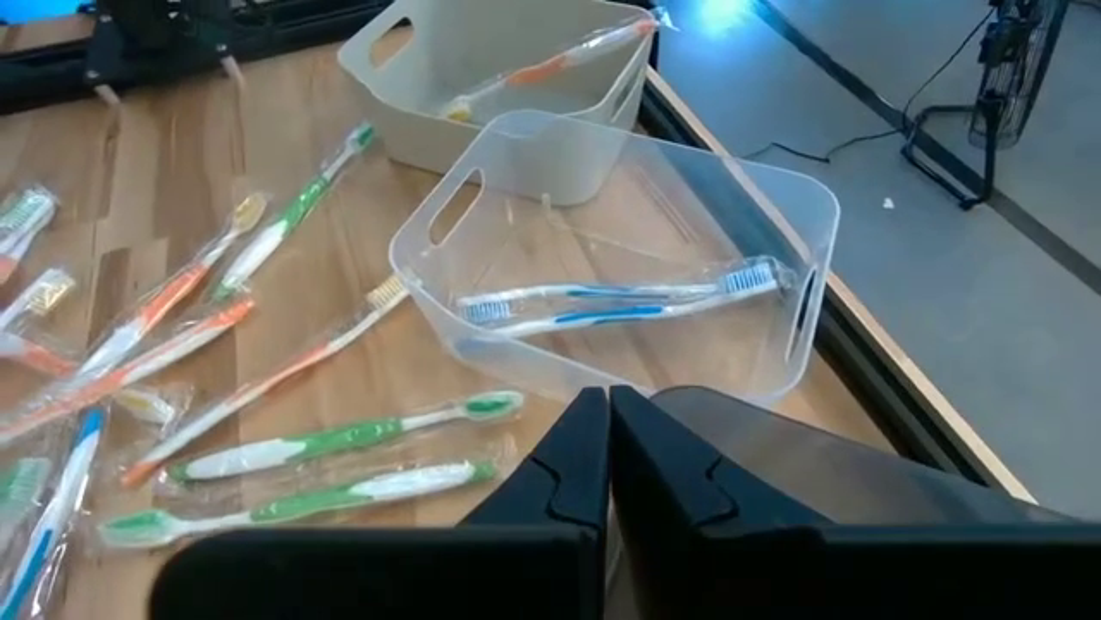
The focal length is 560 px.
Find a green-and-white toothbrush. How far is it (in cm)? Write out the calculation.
Location: (284, 450)
Edges: (170, 475), (523, 399)
Size in pixels = sqrt((523 - 170)^2 + (475 - 399)^2) = 361 px
Actual size: about 18.4 cm
Depth = focal length * actual size / size in pixels = 560 * 18.4 / 361 = 28.5 cm
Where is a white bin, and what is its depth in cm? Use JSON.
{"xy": [479, 37], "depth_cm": 45.7}
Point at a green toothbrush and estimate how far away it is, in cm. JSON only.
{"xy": [265, 241], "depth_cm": 37.8}
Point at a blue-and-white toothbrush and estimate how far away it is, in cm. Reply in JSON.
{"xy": [66, 498], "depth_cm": 27.0}
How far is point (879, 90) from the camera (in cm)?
188.8
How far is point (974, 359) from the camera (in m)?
1.256
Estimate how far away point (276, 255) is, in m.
0.376
